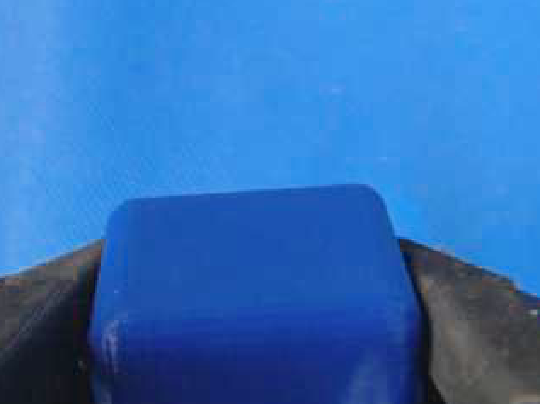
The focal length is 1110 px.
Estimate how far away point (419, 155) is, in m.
0.246
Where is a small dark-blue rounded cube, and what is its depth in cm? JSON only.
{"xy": [259, 384], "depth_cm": 11.7}
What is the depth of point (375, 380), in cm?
11.8
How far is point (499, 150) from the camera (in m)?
0.245
